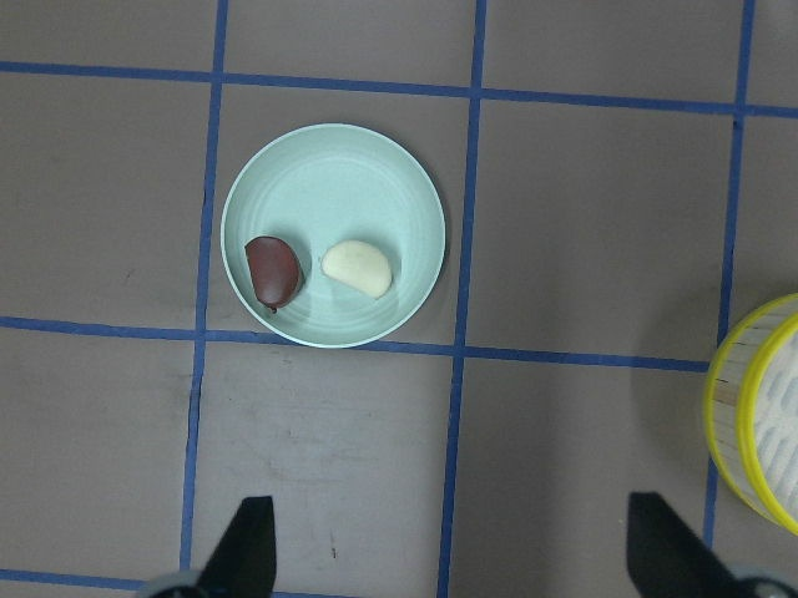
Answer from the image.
<question>Does pointing the jaws straight at the cream-white bun @ (358, 268) require an upward or a downward shift in the gripper camera image?</question>
<answer>up</answer>
<question>Does pointing the jaws straight at the dark reddish-brown bun @ (276, 273) require an upward or a downward shift in the gripper camera image?</question>
<answer>up</answer>
<question>Does pointing the jaws straight at the pale green plate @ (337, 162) require an upward or a downward shift in the gripper camera image?</question>
<answer>up</answer>
<question>how far is the cream-white bun @ (358, 268) off the gripper centerline, left or right in inches?</question>
<answer>2.0 inches left</answer>
<question>Sideways distance, fingertips to the pale green plate in inches?</question>
<answer>2.9 inches left</answer>
<question>Robot self-check: advance 20 inches in gripper direction; still short of the cream-white bun @ (358, 268)? True or false?</question>
<answer>false</answer>
